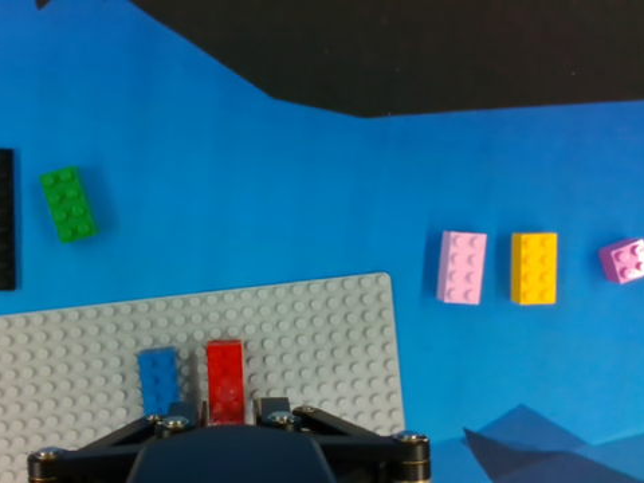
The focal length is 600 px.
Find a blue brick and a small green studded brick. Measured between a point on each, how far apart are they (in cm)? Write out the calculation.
Blue brick: pixel (158, 380), depth ≈ 27.1 cm
Small green studded brick: pixel (61, 181), depth ≈ 26.9 cm
Offset in the image plane ≈ 9.8 cm
Depth offset = 27.1 - 26.9 = 0.2 cm
Straight-line distance = √(offset in the image plane² + depth offset²) = √(9.8² + 0.2²) = 9.8 cm
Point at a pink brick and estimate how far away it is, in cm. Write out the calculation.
Location: (463, 246)
Opposite edges: (458, 302), (465, 232)
Size in pixels = √((465 - 458)² + (302 - 232)²) = 70 px
True size ≈ 3.2 cm
Distance = focal length × true size / size in pixels = 600 × 3.2 / 70 = 27.4 cm
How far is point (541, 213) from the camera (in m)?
0.284
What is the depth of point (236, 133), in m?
0.277
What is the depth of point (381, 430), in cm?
28.8
